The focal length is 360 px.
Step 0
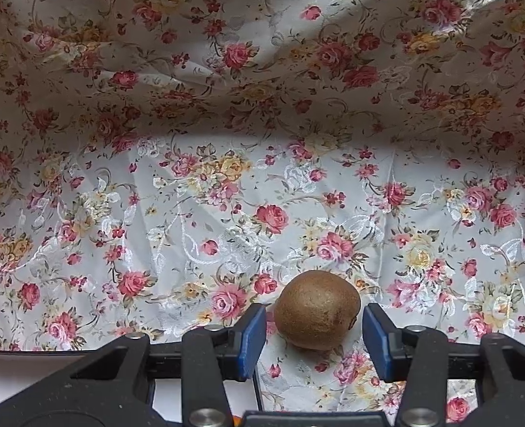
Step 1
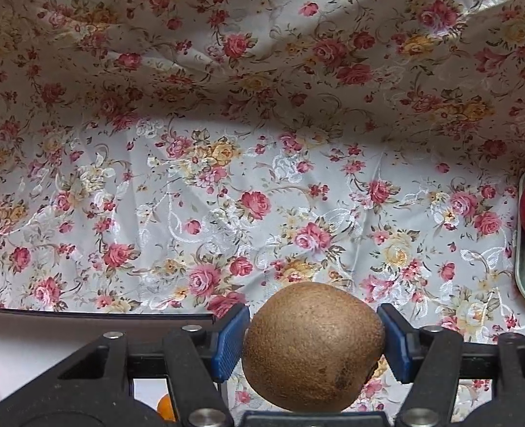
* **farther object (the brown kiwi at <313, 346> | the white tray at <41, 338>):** white tray
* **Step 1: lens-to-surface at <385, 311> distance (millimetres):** 125
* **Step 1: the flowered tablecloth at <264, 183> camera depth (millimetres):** 300
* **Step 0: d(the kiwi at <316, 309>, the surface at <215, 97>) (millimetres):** 210
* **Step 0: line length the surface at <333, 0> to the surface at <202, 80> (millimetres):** 123
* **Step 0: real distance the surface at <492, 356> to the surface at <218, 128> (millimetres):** 298
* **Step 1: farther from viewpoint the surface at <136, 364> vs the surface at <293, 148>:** surface at <293, 148>
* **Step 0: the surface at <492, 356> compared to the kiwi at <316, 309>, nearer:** surface at <492, 356>
